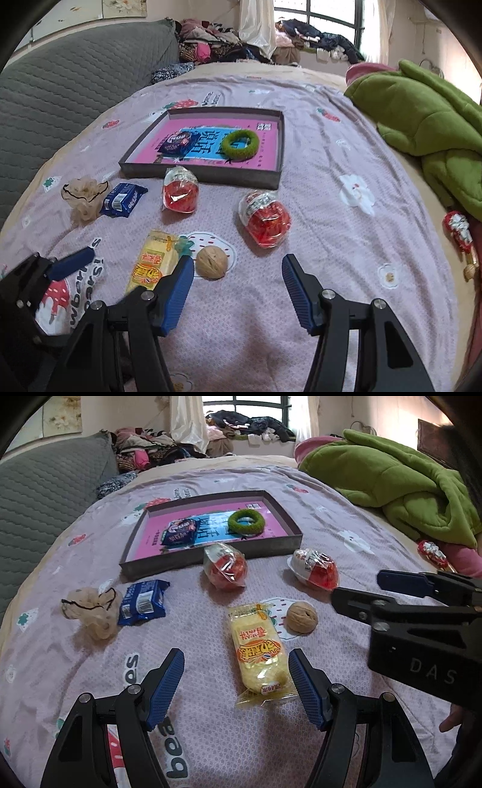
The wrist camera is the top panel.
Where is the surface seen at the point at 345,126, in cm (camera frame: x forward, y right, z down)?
(40.4, 28.8, -23.1)

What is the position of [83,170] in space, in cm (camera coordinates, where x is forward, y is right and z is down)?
(32.5, -38.1, -9.9)

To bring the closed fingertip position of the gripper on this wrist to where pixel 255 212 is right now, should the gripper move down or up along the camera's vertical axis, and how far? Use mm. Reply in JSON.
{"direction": "up", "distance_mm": 35}

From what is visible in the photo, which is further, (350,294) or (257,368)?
(350,294)

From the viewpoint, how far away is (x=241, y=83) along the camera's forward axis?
610 mm

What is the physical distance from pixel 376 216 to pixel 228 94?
55.9cm

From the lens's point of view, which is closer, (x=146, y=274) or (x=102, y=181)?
(x=146, y=274)

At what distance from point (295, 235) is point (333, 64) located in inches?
111.50

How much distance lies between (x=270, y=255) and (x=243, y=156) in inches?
6.92

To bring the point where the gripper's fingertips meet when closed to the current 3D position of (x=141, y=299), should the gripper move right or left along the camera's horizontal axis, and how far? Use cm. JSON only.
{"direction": "left", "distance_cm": 4.6}

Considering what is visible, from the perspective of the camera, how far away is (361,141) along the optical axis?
35.7cm

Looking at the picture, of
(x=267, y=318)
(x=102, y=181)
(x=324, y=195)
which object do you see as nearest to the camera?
(x=267, y=318)

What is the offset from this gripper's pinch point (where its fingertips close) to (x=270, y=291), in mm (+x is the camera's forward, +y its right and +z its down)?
(45, 30, 46)

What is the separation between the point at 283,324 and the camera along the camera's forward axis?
0.150 meters

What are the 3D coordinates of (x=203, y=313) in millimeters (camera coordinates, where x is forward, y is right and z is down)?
(157, -35, 99)

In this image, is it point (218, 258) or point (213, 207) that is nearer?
point (218, 258)

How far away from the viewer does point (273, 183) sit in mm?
268

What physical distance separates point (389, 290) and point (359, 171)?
22.6 centimetres

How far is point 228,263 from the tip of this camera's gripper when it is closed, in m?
0.069

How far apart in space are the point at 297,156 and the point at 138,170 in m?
0.292

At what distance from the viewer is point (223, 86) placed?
592mm

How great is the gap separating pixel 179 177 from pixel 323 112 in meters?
0.449

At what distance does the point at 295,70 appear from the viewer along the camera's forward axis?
0.974 metres

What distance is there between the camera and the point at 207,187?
0.279 metres

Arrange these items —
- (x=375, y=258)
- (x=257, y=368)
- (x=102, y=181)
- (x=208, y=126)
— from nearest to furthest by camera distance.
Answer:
1. (x=257, y=368)
2. (x=375, y=258)
3. (x=102, y=181)
4. (x=208, y=126)

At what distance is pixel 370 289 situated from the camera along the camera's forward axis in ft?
0.514

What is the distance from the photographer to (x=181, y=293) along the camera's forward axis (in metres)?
0.093
